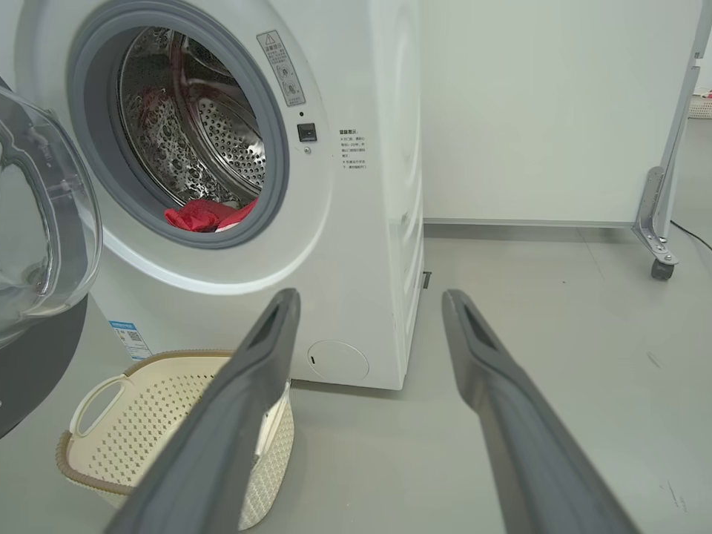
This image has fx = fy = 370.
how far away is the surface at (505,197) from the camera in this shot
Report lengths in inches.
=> Approximately 39.8 in.
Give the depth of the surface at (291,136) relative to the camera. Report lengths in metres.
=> Approximately 0.448 m.
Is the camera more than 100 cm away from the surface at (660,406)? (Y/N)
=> N.
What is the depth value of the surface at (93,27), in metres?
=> Approximately 0.418 m.
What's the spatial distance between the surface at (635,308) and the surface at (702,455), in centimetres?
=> Approximately 35.5 cm.
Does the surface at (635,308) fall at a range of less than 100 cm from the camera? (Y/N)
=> Y.
